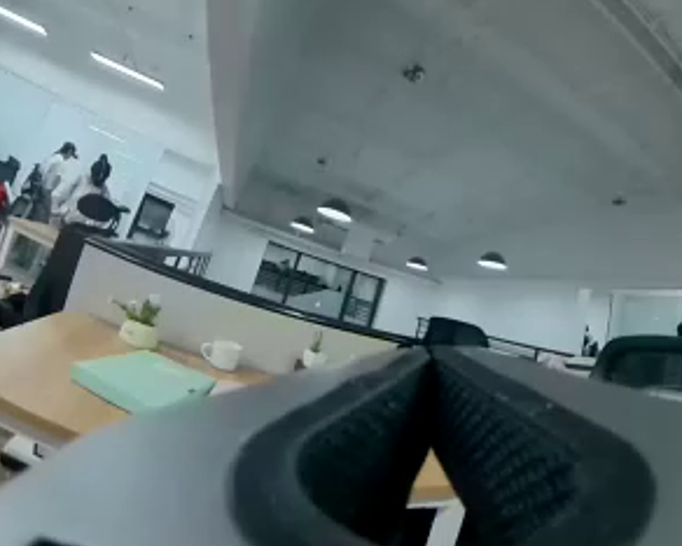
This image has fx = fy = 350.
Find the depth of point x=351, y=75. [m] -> The camera is 3.644 m from point x=351, y=75.
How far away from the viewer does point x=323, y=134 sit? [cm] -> 505.0 cm, roughly.
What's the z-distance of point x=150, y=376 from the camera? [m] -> Around 0.882 m.
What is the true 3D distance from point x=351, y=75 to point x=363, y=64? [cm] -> Best guess: 27.7 cm.
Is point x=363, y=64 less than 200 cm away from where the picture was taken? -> No
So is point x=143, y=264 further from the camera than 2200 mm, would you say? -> No
